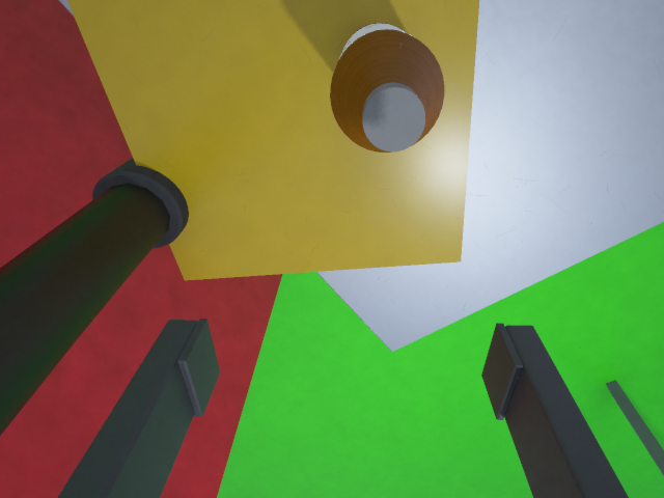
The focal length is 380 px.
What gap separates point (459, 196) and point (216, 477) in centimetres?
54.1

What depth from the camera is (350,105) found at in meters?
0.210

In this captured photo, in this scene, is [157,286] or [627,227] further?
[157,286]

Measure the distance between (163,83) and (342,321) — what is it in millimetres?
1092

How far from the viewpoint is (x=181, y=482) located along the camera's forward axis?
0.545 m

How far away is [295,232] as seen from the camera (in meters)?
0.437

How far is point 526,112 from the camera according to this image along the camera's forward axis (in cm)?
34.8

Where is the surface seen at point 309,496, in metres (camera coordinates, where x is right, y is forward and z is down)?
(-0.111, 2.053, 1.328)

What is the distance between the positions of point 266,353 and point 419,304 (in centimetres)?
109.6

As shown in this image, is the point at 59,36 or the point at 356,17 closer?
the point at 356,17

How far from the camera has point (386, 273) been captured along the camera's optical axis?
1.510ft

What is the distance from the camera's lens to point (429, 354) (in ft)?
4.662

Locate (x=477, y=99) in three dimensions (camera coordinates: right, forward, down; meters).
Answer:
(0.138, 0.345, -0.141)

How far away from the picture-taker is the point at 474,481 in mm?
1906

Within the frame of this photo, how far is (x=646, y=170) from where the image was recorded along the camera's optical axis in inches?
14.46

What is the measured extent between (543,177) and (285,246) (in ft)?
0.958
